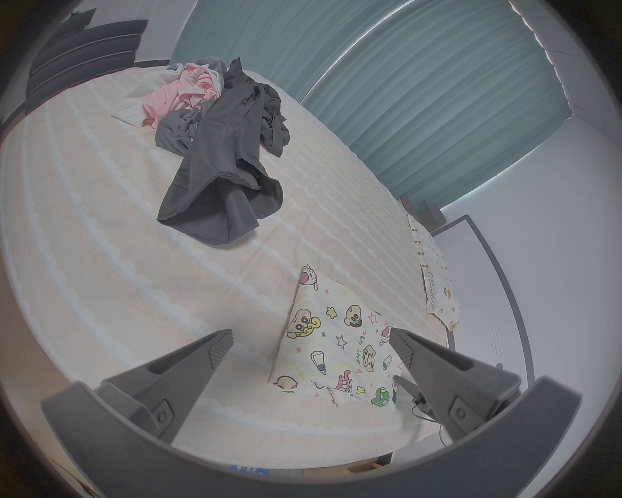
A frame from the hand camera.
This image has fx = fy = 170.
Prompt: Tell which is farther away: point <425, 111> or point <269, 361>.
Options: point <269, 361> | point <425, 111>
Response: point <425, 111>

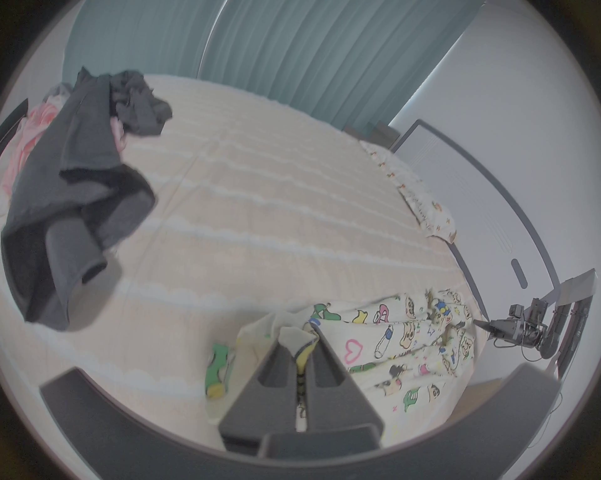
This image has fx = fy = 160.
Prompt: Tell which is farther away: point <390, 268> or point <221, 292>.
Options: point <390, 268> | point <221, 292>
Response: point <390, 268>

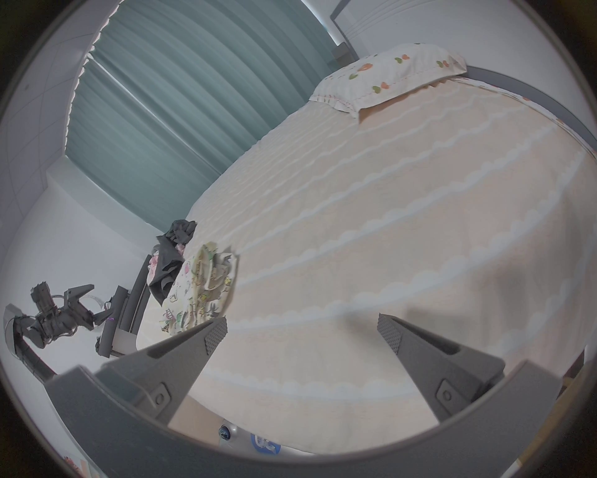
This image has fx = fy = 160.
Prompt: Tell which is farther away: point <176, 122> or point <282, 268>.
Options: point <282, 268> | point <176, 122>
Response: point <176, 122>

